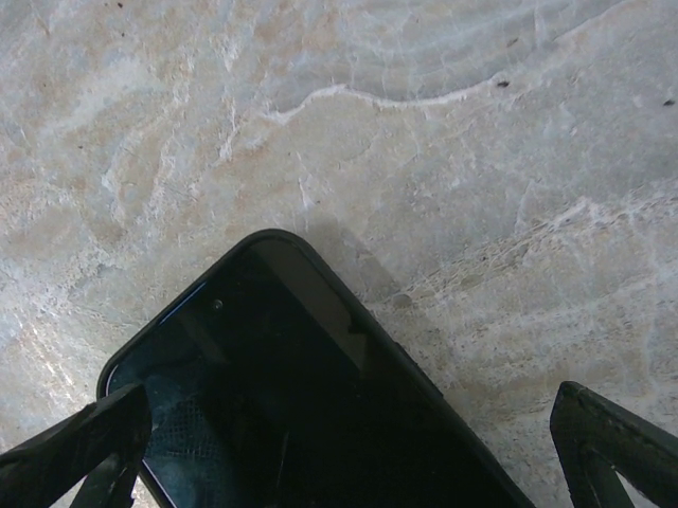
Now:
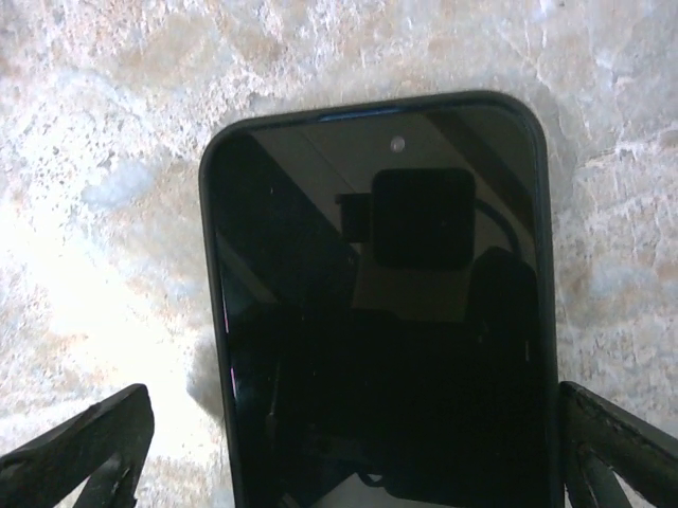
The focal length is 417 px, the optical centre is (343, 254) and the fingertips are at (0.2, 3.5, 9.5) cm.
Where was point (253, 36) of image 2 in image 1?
[104, 223]
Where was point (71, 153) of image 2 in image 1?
out of view
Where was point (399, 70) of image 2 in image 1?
[204, 248]
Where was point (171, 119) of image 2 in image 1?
[40, 283]
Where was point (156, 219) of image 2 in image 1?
[20, 361]
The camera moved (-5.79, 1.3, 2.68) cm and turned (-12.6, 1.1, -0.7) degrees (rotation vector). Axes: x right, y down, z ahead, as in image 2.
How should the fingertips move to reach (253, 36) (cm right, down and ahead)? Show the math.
In image 1: (104, 223)
Lens distortion: small
Corrected for the turn = (104, 223) rotated by (12.6, -1.1, 0.7) degrees = (84, 124)
Parallax in x = 84 - 253 = -169 px
Pixels from centre = 84 - 343 = -259 px
Depth = (focal length × move right - pixels from centre × move ahead) / parallax = (417 × (-5.79) - (-259) × 2.68) / (-169) = (-2414.43 - (-694.12)) / (-169) = -1720.31 / (-169) = 10.2 cm
Right of the camera = (x - centre x) × depth / focal length = (253 - 343) × 10.2 / 417 = -2.2 cm
Down from the camera = (y - centre y) × depth / focal length = (36 - 254) × 10.2 / 417 = -5.3 cm
Offset = (right, down, depth) - fingertips = (-2.2, -5.3, 10.2) - (0.2, 3.5, 9.5) = (-2.4, -8.8, 0.7) cm
Is that point where the fingertips would close? no
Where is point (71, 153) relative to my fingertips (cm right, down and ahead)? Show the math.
In image 1: out of view, so can't triangulate
Depth ≈ 10.7 cm
Right of the camera = (x - centre x) × depth / focal length = (71 - 343) × 10.7 / 417 = -7.0 cm
Down from the camera = (y - centre y) × depth / focal length = (153 - 254) × 10.7 / 417 = -2.6 cm
Offset = (right, down, depth) - fingertips = (-7.0, -2.6, 10.7) - (0.2, 3.5, 9.5) = (-7.2, -6.1, 1.2) cm
Is that point where the fingertips would close? no
